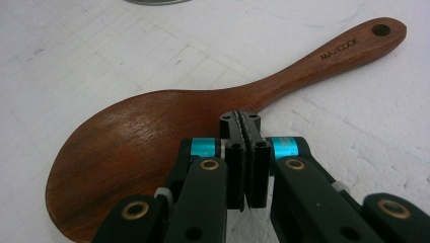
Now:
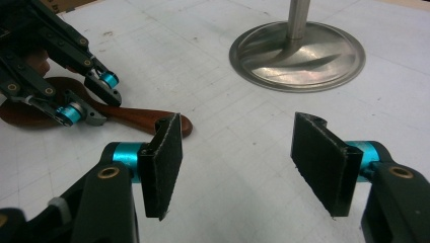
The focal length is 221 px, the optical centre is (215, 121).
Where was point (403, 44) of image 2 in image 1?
out of view
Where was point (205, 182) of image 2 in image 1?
[65, 111]
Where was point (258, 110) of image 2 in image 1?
[130, 29]
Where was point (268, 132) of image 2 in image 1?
[136, 49]
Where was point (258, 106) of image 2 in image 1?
[131, 25]
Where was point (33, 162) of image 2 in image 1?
out of view
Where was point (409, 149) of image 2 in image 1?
[271, 39]
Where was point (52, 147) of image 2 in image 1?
out of view
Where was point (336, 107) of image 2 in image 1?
[210, 11]
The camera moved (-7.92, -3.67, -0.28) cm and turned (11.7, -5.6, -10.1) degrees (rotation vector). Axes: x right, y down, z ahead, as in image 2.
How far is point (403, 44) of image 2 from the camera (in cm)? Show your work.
Match in image 1: out of view, so can't triangulate
Depth by eye ≈ 24.0 cm
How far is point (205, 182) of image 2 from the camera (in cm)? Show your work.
Match in image 1: (65, 111)
Lens distortion: small
Corrected for the turn = (65, 111) rotated by (-11.7, 5.6, 10.1) degrees = (95, 132)
Disparity in x = 95 − 205 = -110 px
Pixels from centre = 95 − 215 = -120 px
Depth = (focal length × move right − pixels from centre × move ahead) / disparity = (221 × (-7.92) − (-120) × (-0.28)) / (-110) = (-1750.32 − 33.6) / (-110) = -1783.92 / (-110) = 16.2 cm
